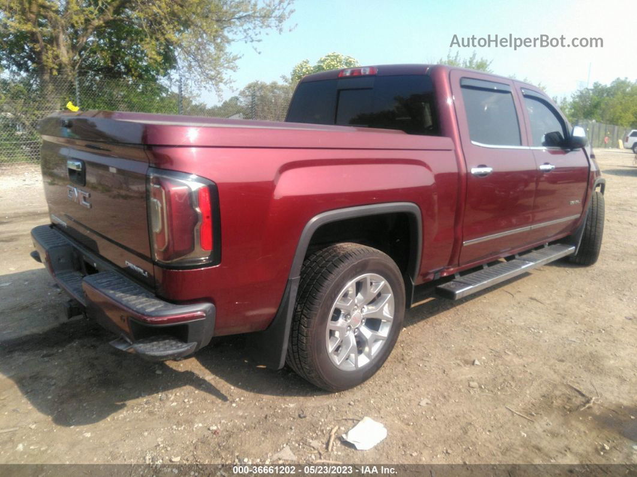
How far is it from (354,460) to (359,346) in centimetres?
74

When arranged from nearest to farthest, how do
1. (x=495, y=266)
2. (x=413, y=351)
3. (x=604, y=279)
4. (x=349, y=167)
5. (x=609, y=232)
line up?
(x=349, y=167) < (x=413, y=351) < (x=495, y=266) < (x=604, y=279) < (x=609, y=232)

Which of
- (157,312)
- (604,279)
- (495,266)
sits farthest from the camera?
(604,279)

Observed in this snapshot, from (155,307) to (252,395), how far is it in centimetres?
99

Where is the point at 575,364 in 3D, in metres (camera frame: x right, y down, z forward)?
(1.76, 0.86, 3.22)

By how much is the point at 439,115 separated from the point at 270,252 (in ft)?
5.65

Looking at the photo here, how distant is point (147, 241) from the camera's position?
2.12 metres

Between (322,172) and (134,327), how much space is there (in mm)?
1152

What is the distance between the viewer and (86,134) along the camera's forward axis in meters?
2.47

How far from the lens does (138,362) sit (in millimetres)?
3051

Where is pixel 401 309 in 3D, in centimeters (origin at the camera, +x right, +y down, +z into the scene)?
(53, 45, 299)

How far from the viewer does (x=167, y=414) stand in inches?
101

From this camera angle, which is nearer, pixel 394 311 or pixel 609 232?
pixel 394 311

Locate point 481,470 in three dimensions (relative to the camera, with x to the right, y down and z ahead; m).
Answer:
(0.77, 1.09, 2.22)

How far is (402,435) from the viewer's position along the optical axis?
96.1 inches

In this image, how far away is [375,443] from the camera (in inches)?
93.7

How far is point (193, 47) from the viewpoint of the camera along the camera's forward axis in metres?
14.0

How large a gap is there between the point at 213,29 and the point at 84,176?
42.1ft

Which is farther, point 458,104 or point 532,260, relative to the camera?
point 532,260

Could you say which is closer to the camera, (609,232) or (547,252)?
(547,252)

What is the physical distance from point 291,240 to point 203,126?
68 cm

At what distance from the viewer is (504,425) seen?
255 cm

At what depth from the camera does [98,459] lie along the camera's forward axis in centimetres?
219
